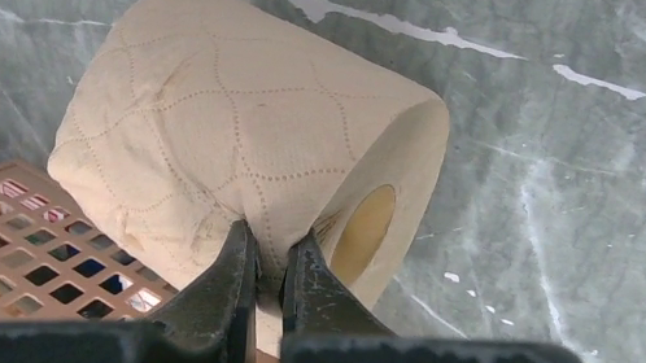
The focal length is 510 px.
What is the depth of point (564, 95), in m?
0.18
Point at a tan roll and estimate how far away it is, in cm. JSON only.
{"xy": [240, 134], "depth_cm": 13.4}
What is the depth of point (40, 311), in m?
0.25
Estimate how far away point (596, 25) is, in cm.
17.1
